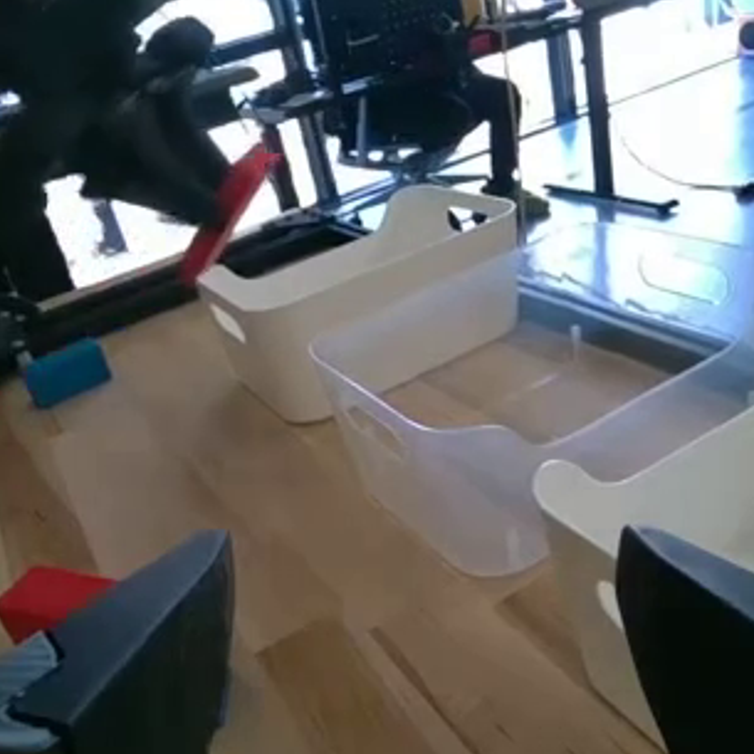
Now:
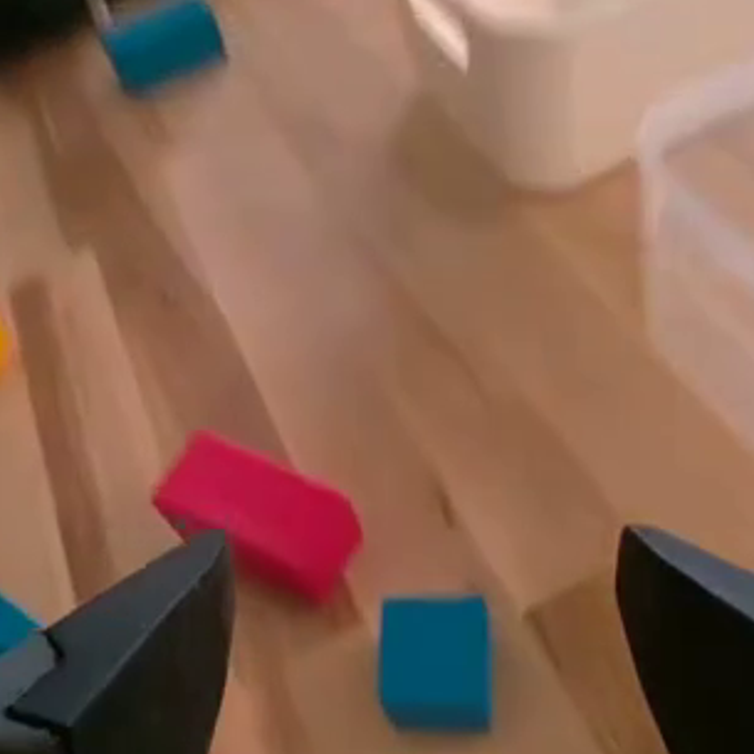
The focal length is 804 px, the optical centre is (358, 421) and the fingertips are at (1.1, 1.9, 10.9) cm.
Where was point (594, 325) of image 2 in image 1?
[331, 488]
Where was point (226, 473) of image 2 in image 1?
[50, 585]
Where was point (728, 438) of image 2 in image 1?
[408, 537]
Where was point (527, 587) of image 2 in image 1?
[260, 636]
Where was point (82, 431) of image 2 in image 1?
out of view
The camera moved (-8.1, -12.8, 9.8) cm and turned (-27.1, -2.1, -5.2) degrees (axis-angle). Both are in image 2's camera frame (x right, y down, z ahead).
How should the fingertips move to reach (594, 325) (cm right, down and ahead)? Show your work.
Same point in image 1: (331, 488)
Lens distortion: small
Corrected for the turn = (331, 488) rotated by (27.1, 2.1, 5.2) degrees = (372, 90)
Shift in y = 90 - 325 = -235 px
Pixels from centre = 90 - 421 = -331 px
Depth = (focal length * move down - pixels from centre * move ahead) / shift = (804 * (-12.8) - (-331) * 9.8) / (-235) = (-10291.2 - (-3243.8)) / (-235) = -7047.4 / (-235) = 30.0 cm
Right of the camera = (x - centre x) * depth / focal length = (594 - 358) * 30.0 / 804 = 8.8 cm
Down from the camera = (y - centre y) * depth / focal length = (325 - 421) * 30.0 / 804 = -3.6 cm
Offset = (right, down, depth) - fingertips = (8.8, -3.6, 30.0) - (1.1, 1.9, 10.9) = (7.7, -5.5, 19.1) cm
Between the fingers? no
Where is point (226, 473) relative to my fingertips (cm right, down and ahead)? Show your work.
Same point in image 1: (50, 585)
Lens distortion: small
Corrected for the turn = (50, 585) rotated by (27.1, 2.1, 5.2) degrees = (81, 170)
Shift in y = 170 - 473 = -303 px
Pixels from centre = 170 - 421 = -251 px
Depth = (focal length * move down - pixels from centre * move ahead) / shift = (804 * (-12.8) - (-251) * 9.8) / (-303) = (-10291.2 - (-2459.8)) / (-303) = -7831.4 / (-303) = 25.8 cm
Right of the camera = (x - centre x) * depth / focal length = (226 - 358) * 25.8 / 804 = -4.2 cm
Down from the camera = (y - centre y) * depth / focal length = (473 - 421) * 25.8 / 804 = 1.7 cm
Offset = (right, down, depth) - fingertips = (-4.2, 1.7, 25.8) - (1.1, 1.9, 10.9) = (-5.3, -0.2, 14.9) cm
Between the fingers? no
